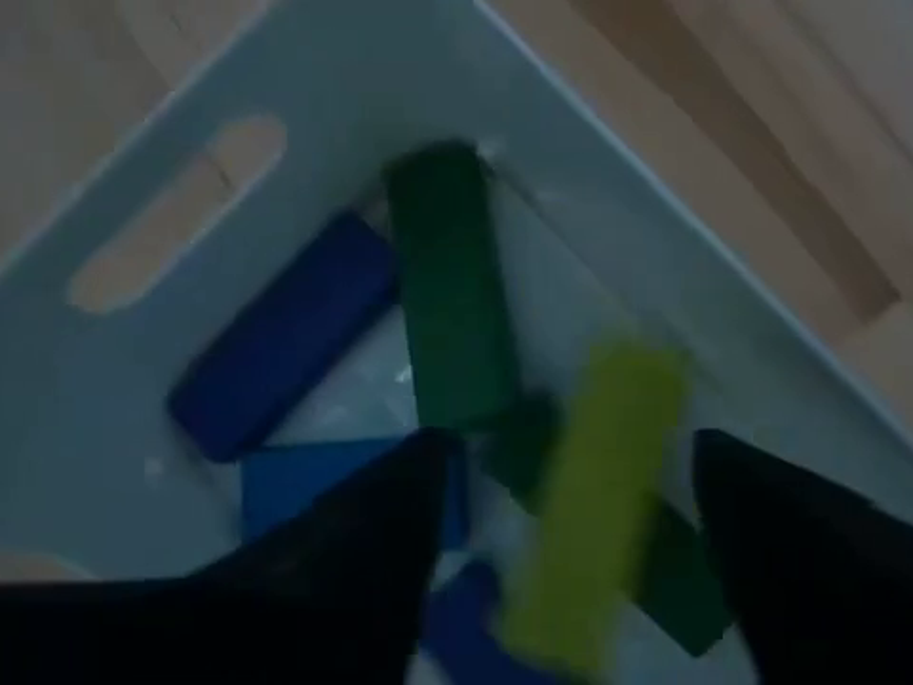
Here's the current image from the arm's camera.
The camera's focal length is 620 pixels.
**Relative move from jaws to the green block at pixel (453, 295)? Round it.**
Left: 3 cm, up: 1 cm and forward: 6 cm.

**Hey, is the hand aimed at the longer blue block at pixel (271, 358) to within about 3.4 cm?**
No.

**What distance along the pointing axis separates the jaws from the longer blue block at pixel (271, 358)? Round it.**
6 cm.

